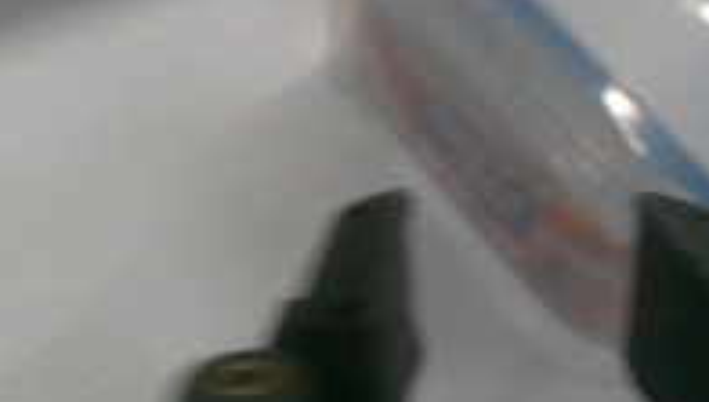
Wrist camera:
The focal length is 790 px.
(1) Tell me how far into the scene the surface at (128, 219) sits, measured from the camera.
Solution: 0.173 m
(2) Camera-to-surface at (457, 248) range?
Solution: 0.173 m
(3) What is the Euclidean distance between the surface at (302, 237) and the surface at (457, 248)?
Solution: 0.034 m
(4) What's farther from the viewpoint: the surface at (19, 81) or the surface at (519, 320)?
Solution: The surface at (19, 81)
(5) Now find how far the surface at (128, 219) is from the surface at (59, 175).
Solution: 0.018 m
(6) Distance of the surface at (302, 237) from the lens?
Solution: 0.172 m
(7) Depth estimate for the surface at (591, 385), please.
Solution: 0.156 m
